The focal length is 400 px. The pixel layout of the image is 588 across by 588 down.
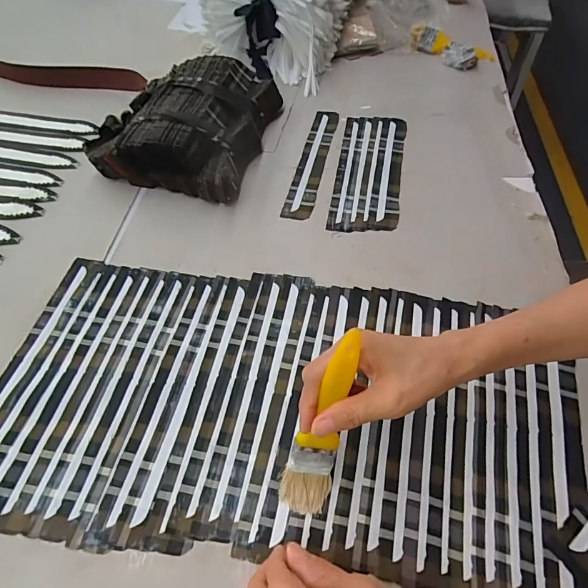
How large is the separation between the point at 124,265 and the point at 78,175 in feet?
0.696

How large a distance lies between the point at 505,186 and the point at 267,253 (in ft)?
1.192

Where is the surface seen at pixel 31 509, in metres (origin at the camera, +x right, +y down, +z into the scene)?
(-0.214, 0.175, 0.361)

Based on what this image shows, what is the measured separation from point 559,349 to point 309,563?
9.44 inches

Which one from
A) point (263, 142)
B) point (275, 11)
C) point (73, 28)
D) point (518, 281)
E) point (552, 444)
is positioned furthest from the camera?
point (73, 28)

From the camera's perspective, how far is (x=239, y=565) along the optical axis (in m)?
0.330

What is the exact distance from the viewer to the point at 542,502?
1.095ft

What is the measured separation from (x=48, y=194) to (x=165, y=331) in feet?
0.987

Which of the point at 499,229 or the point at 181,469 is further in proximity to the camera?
the point at 499,229

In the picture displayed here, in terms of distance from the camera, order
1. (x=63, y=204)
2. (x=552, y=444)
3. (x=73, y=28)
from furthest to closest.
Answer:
(x=73, y=28) > (x=63, y=204) > (x=552, y=444)

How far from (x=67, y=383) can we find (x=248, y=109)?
454 mm

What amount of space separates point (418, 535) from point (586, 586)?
4.94 inches

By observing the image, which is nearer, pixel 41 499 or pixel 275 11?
pixel 41 499

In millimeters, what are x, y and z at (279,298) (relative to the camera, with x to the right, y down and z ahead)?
(-15, 4, 463)

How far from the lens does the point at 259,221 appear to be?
540 millimetres

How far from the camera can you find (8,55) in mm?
1171

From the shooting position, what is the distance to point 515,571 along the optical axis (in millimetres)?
308

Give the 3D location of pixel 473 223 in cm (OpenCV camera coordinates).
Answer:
(24.3, -9.6, 52.0)

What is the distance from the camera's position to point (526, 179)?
56.0 cm

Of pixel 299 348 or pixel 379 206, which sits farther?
pixel 379 206

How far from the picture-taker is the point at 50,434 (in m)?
0.392

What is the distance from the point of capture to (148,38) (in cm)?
90.8

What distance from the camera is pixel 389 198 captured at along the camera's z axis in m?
0.551
